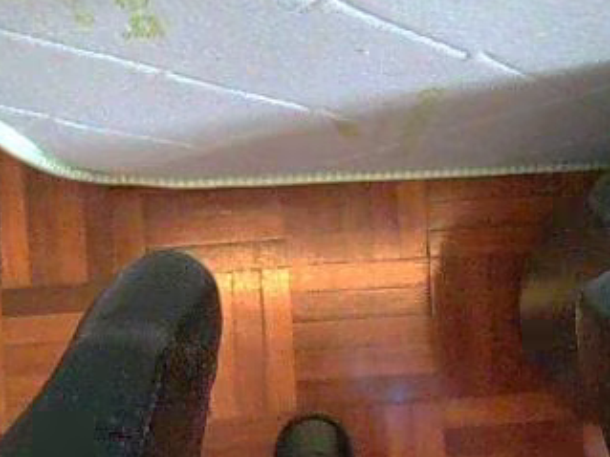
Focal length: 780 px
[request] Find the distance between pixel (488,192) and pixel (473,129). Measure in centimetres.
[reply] Around 16.3 cm
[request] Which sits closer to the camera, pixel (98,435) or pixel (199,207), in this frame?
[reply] Pixel (98,435)
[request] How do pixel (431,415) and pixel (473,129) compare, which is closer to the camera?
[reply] Pixel (473,129)
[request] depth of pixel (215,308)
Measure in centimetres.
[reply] Around 10.2 cm
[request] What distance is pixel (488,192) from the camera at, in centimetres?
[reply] Around 66.8 cm
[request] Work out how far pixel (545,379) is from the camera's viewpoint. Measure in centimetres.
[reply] Around 65.4 cm
